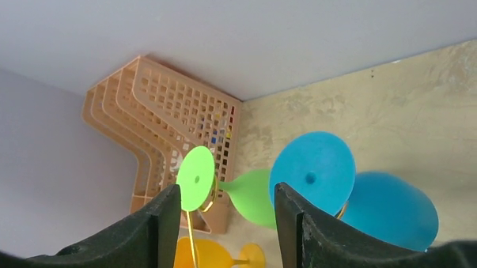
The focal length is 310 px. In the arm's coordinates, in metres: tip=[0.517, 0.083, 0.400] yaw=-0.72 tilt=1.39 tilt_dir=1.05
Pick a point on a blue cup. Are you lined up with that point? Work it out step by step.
Blue cup: at (390, 209)
Spot straight below the gripper: (394, 230)
Error right in the image ≈ 0.003 m
Error up in the image ≈ 0.017 m
Image right, in the arm's axes = (cos(yaw), sin(yaw)) = (cos(-0.72), sin(-0.72)) = (0.752, -0.659)
Image up, in the arm's axes = (-sin(yaw), cos(yaw)) = (0.659, 0.752)
Move = error right × image right + error up × image up = 0.003 × (0.752, -0.659) + 0.017 × (0.659, 0.752) = (0.013, 0.011) m
Target = tip + move = (0.517, 0.083) + (0.013, 0.011) = (0.530, 0.094) m
Distance to move = √(0.013² + 0.011²) = 0.017 m
Lined up (within 0.02 m)? 0.017 < 0.02, so yes
